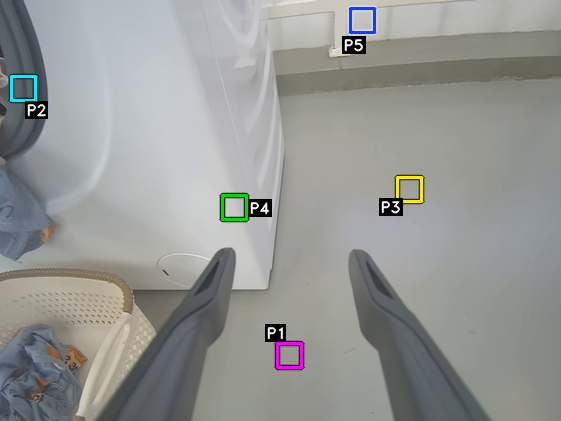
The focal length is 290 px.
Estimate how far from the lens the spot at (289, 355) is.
~41.9 cm

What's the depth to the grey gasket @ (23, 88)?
~25.1 cm

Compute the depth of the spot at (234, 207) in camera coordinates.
~33.2 cm

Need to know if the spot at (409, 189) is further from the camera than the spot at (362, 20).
no

